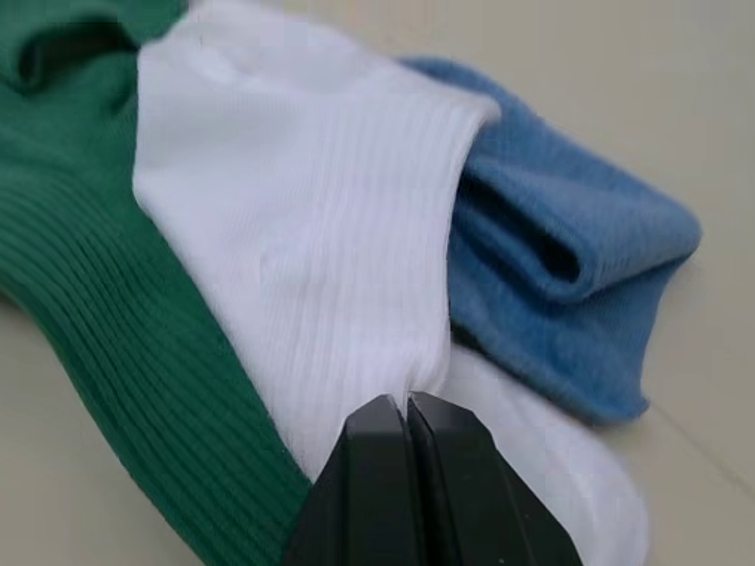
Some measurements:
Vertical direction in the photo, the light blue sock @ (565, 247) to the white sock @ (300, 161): up.
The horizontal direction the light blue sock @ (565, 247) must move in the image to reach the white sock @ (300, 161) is left.
